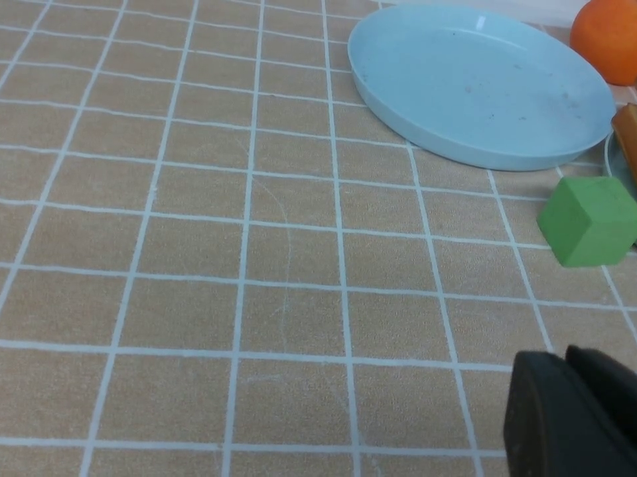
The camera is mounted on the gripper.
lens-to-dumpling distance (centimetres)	no dumpling visible
direct distance the green cube seen at (590,218)–the surface at (174,289) (centimetres)	20.0
the surface at (254,232) distance from lens (centimetres)	29.3
depth of the surface at (28,158) (centimetres)	30.4
